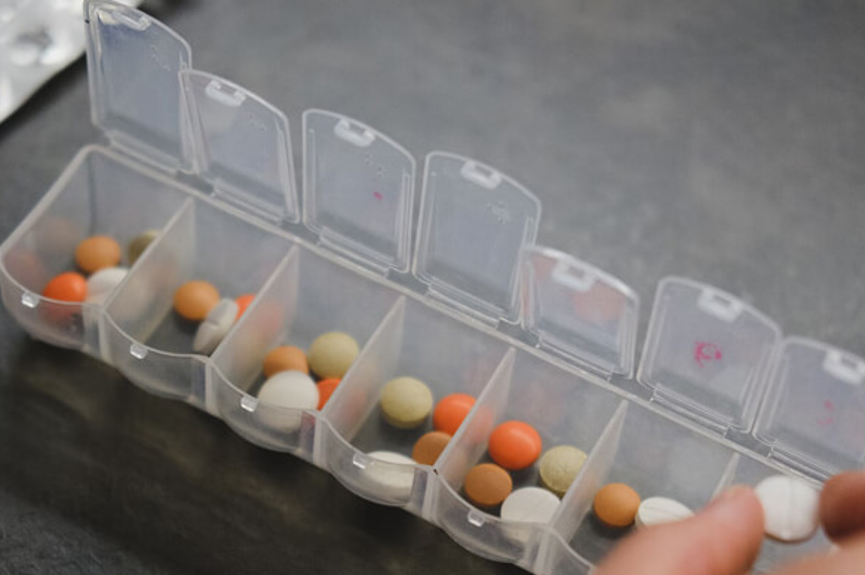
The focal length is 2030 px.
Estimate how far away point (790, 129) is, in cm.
37.1
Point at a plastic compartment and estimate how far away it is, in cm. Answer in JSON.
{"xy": [291, 323], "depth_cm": 33.3}
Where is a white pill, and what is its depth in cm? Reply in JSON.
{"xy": [788, 507], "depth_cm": 30.2}
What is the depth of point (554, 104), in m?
0.37
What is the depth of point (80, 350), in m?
0.33
